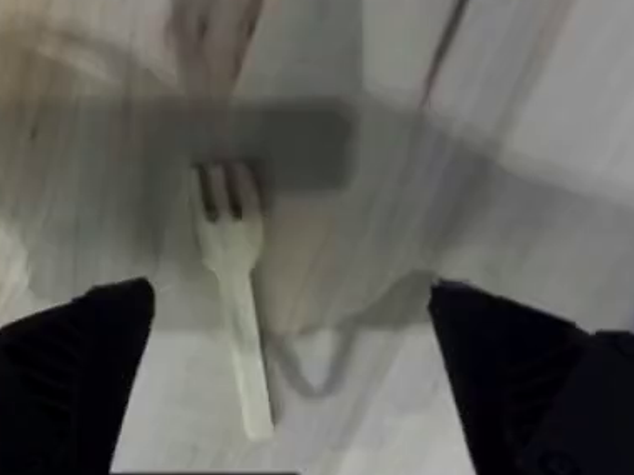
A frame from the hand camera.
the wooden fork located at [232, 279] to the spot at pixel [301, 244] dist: 2.7 cm
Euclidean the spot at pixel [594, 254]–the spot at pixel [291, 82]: 12.8 cm
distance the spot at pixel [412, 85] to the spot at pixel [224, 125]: 6.3 cm
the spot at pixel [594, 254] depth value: 22.9 cm
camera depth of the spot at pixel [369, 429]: 25.0 cm
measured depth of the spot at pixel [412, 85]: 20.1 cm
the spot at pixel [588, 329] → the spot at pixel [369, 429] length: 9.5 cm
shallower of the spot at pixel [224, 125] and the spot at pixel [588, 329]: the spot at pixel [224, 125]
